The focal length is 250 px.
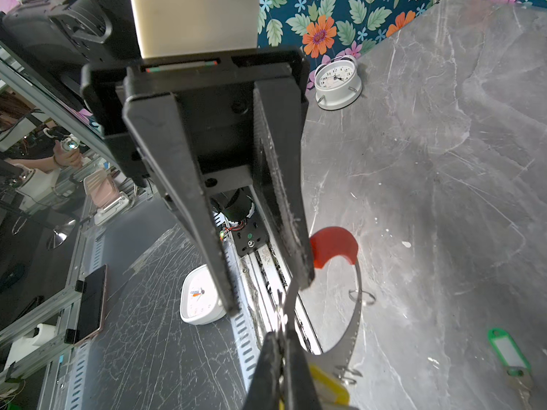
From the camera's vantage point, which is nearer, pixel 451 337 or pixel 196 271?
pixel 451 337

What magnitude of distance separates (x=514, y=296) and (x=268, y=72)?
15.35 inches

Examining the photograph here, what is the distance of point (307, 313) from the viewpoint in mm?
394

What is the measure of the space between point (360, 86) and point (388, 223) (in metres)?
0.352

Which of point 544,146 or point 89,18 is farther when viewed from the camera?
point 544,146

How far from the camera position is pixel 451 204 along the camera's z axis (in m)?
0.383

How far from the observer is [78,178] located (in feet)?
3.408

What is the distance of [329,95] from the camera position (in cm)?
59.1

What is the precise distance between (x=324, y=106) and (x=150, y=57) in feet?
1.826

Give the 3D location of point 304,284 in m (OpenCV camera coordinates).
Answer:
(0.013, 0.031, 0.101)

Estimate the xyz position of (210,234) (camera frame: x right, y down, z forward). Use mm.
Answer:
(-22, 10, 87)

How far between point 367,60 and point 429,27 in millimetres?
165

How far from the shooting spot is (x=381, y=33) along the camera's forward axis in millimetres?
735

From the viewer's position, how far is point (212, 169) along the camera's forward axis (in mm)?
141

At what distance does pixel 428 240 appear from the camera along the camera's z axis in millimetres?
372

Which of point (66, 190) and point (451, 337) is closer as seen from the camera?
point (451, 337)

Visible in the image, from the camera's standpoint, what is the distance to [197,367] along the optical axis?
42.1 cm

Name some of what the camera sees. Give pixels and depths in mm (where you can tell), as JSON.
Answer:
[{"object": "green-headed key", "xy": [510, 355], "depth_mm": 276}, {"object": "square white clock", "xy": [199, 298], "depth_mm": 449}, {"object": "yellow-headed key", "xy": [326, 381]}, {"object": "keyring", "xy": [354, 332]}]
